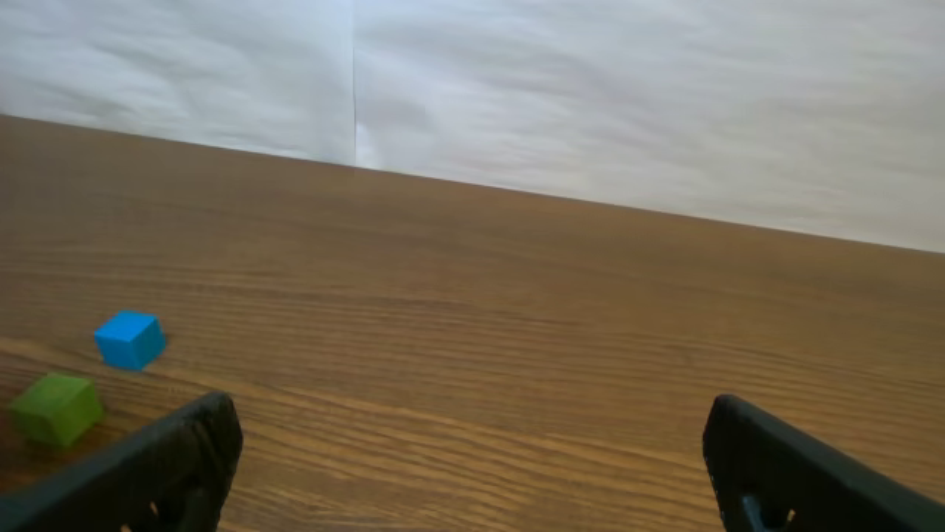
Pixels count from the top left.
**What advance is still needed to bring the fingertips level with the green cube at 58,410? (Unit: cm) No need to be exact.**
11 cm

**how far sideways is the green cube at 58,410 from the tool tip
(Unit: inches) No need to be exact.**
Left by 9 in

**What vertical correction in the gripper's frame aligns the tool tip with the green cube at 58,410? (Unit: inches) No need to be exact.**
Down by 4 in

